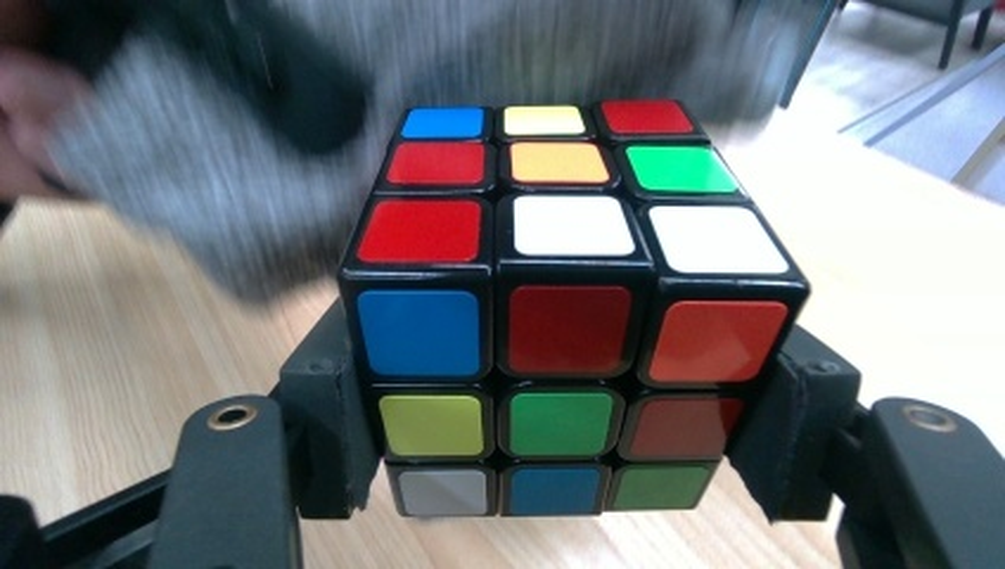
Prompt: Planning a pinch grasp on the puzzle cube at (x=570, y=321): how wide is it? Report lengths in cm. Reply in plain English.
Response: The real width of the puzzle cube at (x=570, y=321) is roughly 5.8 cm.

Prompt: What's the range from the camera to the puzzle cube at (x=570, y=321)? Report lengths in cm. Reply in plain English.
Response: Seen from the camera, the puzzle cube at (x=570, y=321) lies at a depth of 6.7 cm.

